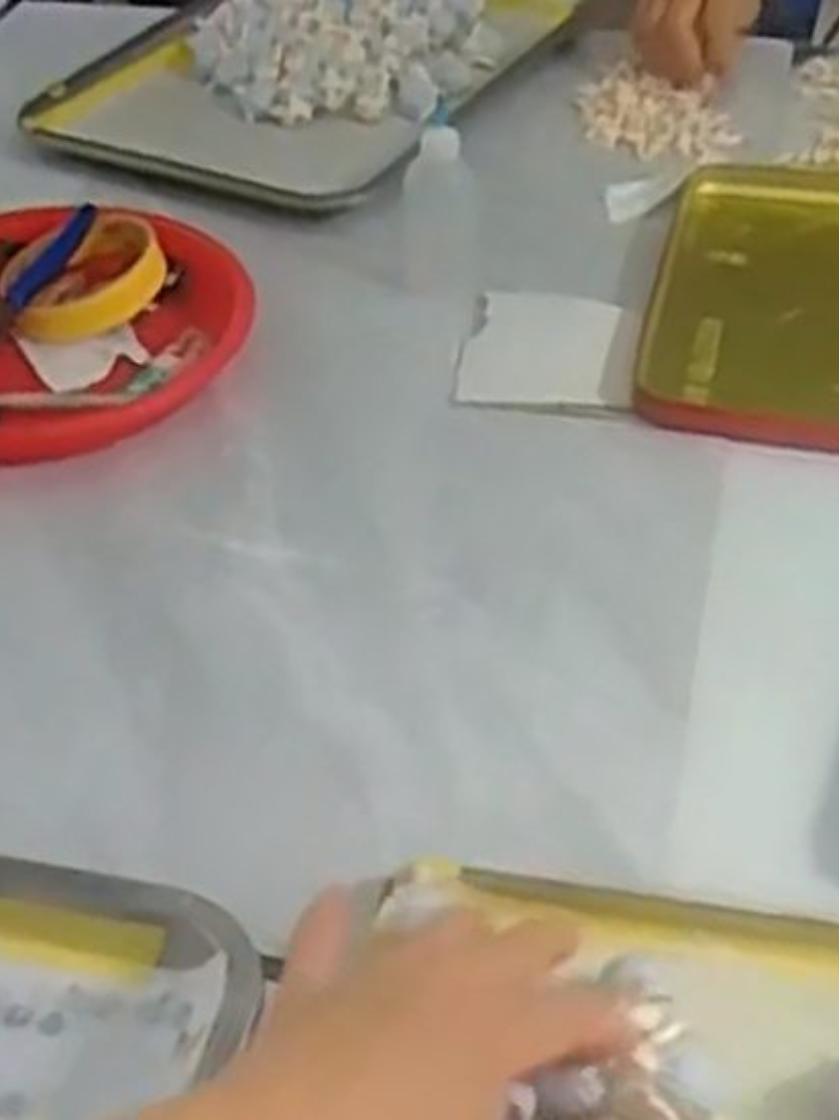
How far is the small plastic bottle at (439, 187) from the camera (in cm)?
82.9
